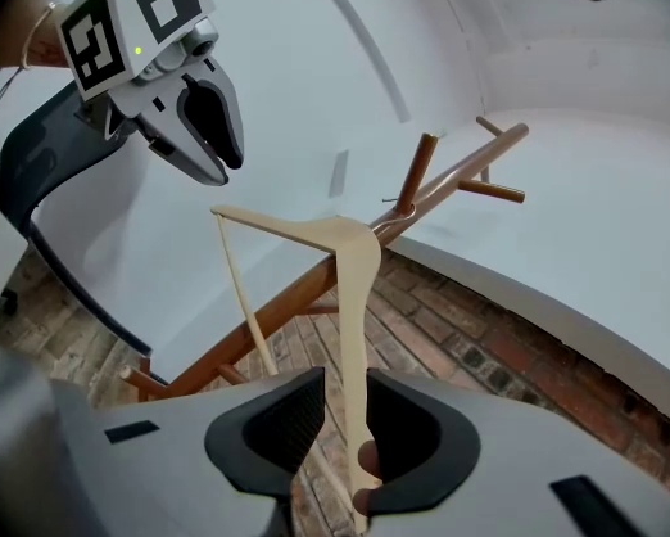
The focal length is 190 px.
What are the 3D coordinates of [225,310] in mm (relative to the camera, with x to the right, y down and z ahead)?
(-524, 196, 860)

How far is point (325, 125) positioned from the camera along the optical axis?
2.707ft

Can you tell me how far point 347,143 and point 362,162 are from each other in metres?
0.132

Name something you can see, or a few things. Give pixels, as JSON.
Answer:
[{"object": "hanger", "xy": [354, 265]}]

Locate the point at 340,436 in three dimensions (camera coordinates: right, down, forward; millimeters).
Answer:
(5, 353, 334)

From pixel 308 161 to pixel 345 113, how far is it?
1.082 ft

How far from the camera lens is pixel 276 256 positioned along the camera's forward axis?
0.879m

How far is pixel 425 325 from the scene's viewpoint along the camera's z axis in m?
0.426

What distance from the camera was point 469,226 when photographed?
14.71 inches

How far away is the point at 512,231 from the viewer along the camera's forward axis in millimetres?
291

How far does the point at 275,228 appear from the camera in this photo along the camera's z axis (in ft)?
0.730

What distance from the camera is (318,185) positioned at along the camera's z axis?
891 millimetres

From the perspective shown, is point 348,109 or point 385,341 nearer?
point 385,341

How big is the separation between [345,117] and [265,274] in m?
0.872

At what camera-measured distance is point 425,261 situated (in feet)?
1.571

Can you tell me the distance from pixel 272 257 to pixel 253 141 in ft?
1.756

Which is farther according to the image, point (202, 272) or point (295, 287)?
point (202, 272)

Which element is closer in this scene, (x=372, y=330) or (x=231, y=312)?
(x=372, y=330)
